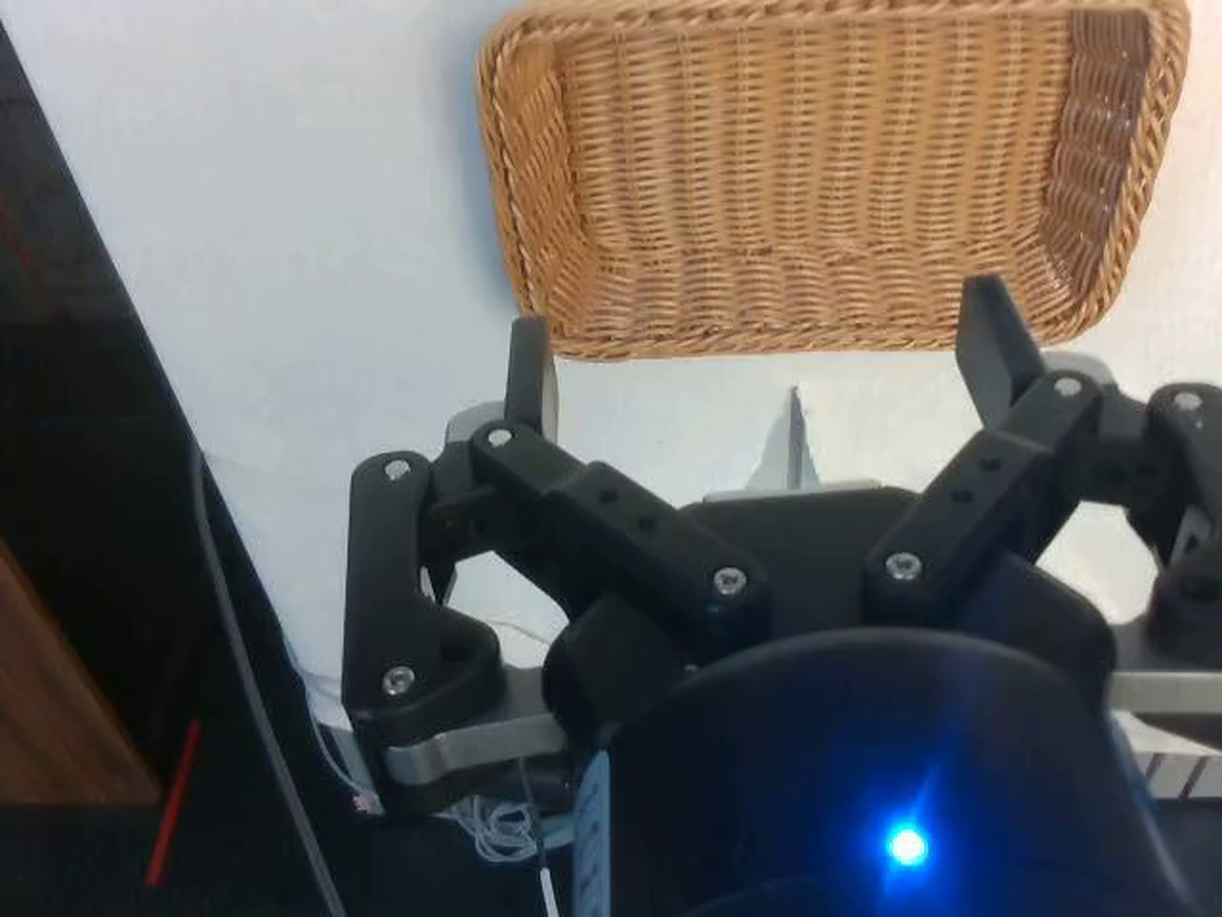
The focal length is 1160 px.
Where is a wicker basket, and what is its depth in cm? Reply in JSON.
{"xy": [732, 176], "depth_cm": 58.1}
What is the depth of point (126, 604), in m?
1.332
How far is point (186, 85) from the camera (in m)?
0.571
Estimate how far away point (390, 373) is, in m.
0.701
